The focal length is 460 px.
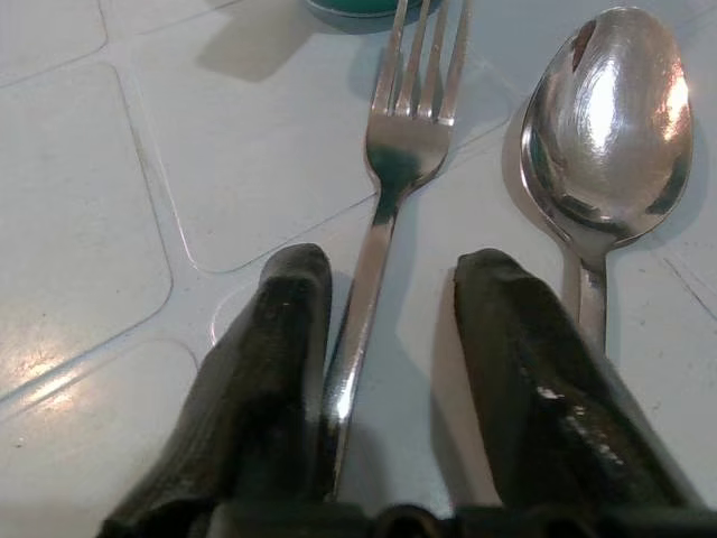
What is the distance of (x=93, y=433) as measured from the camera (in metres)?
0.096

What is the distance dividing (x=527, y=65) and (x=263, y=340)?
0.128 m

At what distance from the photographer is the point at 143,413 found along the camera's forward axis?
0.323 ft

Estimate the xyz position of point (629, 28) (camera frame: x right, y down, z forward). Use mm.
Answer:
(67, -58, 112)

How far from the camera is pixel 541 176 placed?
115 millimetres

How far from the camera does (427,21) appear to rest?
0.155m

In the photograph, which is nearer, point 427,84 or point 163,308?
point 163,308

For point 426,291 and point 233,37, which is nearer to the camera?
point 426,291

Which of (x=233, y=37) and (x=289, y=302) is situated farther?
(x=233, y=37)

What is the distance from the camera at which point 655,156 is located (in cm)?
10.9

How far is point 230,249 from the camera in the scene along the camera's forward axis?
11.9 centimetres

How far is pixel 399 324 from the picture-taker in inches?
4.13

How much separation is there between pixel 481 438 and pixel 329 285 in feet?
0.146

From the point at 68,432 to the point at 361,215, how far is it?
83 millimetres

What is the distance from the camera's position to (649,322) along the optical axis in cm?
10.7

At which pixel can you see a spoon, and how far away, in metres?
(605,112), 0.111 metres

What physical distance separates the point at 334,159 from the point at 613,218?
75 mm

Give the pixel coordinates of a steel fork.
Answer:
[392,181]

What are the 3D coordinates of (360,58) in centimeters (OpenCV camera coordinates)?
(0.1, -6.8, 15.2)
